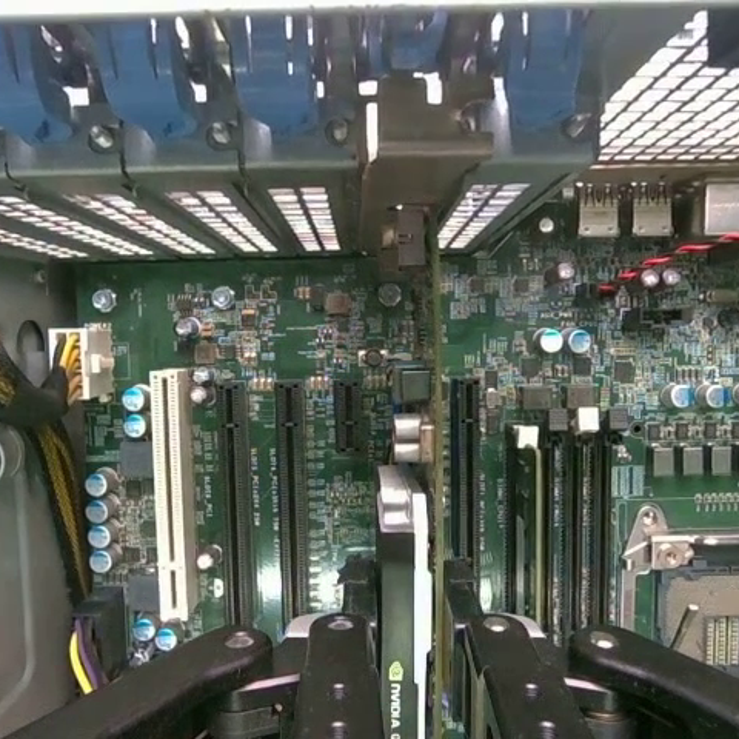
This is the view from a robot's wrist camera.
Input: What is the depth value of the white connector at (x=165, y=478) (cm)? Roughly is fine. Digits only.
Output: 20
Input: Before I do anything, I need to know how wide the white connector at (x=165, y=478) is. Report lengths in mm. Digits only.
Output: 14
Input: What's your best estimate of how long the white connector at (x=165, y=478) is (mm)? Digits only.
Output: 87
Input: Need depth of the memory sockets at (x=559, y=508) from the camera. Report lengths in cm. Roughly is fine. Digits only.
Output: 22
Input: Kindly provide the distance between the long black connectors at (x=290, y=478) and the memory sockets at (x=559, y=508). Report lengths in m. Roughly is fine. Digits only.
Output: 0.10
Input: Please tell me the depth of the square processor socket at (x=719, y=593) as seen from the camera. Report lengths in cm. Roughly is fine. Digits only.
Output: 22
